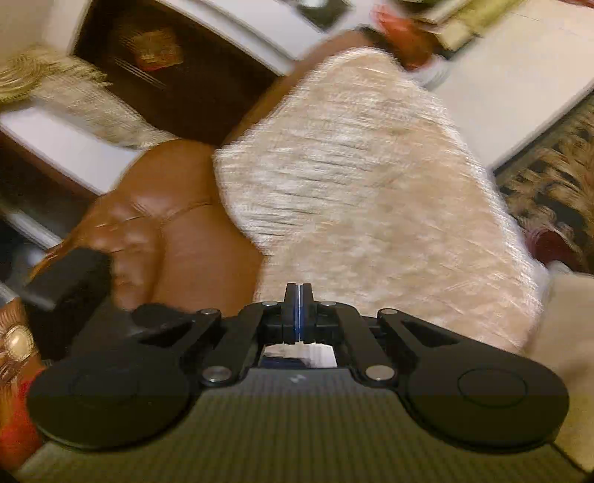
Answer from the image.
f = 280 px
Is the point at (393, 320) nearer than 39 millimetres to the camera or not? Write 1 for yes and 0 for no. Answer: 0
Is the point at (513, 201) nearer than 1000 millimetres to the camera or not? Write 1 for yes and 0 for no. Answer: 1
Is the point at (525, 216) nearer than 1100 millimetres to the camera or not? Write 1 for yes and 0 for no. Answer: 1
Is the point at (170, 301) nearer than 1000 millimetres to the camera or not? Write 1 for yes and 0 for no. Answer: 1
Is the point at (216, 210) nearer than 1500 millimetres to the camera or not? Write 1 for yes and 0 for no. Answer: 1
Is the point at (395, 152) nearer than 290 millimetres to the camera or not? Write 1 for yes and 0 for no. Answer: 0
